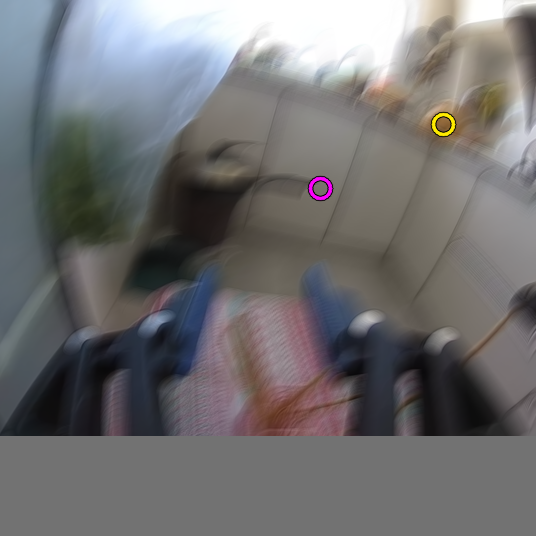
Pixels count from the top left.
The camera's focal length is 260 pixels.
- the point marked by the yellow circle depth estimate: 0.993 metres.
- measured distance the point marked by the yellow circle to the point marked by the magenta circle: 0.712 metres.
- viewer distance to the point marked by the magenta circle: 1.197 metres.
